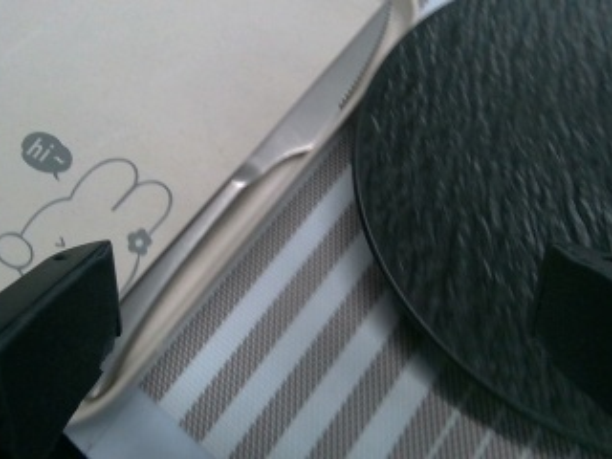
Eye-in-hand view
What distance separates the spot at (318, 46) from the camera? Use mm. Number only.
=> 218
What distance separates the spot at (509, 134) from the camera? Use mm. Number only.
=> 182
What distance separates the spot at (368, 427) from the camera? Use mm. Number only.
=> 153
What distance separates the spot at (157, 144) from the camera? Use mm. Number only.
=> 199
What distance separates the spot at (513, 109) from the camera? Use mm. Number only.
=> 186
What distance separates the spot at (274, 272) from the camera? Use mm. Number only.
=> 176
